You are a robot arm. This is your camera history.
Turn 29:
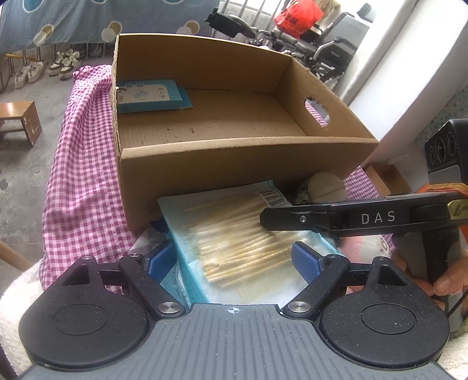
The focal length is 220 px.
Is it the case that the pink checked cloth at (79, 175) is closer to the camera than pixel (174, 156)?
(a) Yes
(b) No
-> b
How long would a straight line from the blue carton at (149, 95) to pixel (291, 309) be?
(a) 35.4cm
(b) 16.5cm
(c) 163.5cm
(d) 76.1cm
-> a
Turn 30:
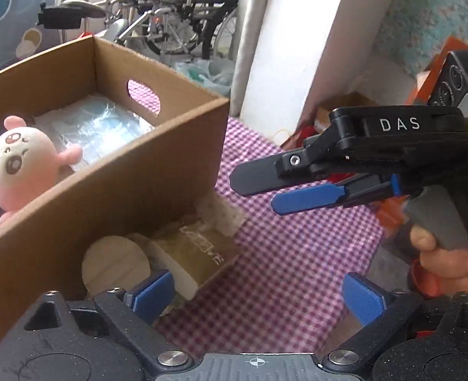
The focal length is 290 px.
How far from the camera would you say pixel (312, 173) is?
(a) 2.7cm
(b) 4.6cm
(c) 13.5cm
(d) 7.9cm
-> c
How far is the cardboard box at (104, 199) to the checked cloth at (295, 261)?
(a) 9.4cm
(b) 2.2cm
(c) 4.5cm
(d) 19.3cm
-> d
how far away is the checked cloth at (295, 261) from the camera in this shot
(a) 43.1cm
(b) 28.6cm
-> b
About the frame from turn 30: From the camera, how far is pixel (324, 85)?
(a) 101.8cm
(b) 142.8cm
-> a
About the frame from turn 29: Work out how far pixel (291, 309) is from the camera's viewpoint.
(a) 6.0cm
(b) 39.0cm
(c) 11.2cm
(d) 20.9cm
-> a
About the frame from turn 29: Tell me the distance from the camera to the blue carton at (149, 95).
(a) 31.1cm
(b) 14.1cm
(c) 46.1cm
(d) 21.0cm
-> a
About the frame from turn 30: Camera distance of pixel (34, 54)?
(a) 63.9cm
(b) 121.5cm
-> b
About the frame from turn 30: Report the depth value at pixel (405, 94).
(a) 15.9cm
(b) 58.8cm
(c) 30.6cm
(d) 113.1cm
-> d
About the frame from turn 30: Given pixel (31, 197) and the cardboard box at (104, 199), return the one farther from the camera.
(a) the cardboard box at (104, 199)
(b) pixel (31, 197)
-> b
